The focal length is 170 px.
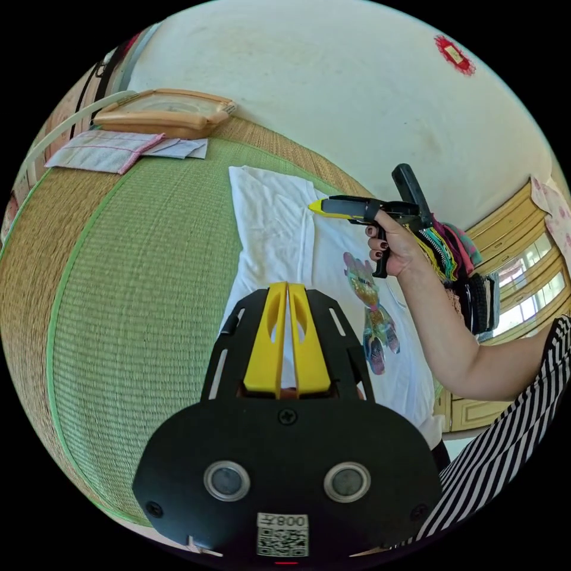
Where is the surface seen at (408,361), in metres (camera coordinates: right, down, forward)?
(0.376, 0.217, 0.410)

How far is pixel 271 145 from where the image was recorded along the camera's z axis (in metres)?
0.557

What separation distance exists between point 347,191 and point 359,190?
0.228 metres

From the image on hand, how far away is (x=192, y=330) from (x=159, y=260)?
0.124m

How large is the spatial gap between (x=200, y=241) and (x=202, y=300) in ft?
0.355

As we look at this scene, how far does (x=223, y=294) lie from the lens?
251mm

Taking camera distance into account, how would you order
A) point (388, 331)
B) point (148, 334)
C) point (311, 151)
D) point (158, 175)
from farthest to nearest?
point (311, 151) > point (388, 331) > point (158, 175) > point (148, 334)

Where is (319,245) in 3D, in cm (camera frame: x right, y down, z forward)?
(7.8, -10.9, 39.0)

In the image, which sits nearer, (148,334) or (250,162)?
(148,334)

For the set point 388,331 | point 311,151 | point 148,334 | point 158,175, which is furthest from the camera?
point 311,151

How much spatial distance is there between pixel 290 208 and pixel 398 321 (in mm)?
468

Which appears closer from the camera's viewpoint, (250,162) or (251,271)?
(251,271)

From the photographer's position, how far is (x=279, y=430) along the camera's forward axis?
43 millimetres

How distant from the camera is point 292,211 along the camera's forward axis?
0.396m

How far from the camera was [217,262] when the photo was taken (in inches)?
10.49

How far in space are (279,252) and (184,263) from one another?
174 mm

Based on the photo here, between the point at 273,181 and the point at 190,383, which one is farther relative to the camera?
the point at 273,181

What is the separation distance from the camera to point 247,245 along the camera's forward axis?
290 mm

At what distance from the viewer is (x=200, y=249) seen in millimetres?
259

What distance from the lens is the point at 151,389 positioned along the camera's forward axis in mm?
148

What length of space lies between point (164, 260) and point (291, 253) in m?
0.234

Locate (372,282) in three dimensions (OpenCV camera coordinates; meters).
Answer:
(0.251, -0.025, 0.455)

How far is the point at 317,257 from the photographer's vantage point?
1.212 ft
